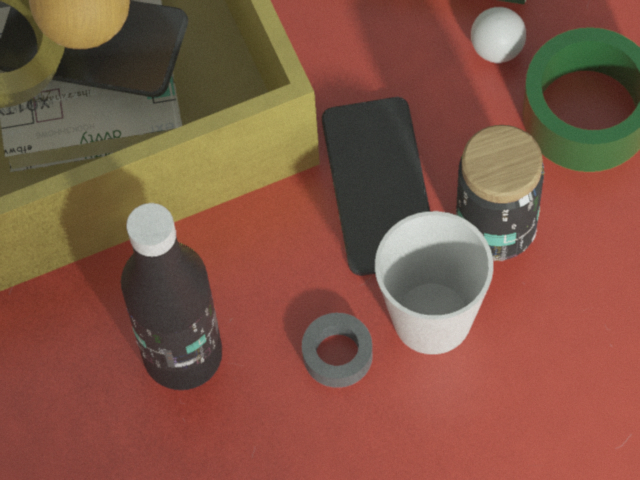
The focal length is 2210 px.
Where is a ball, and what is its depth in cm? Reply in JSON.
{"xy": [498, 34], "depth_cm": 169.3}
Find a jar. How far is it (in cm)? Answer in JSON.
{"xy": [501, 188], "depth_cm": 155.6}
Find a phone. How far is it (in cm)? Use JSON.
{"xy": [373, 173], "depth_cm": 168.4}
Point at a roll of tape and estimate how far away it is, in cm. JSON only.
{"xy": [331, 328], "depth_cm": 162.8}
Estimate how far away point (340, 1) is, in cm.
175.6
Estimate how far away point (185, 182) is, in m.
1.632
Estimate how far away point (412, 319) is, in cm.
154.8
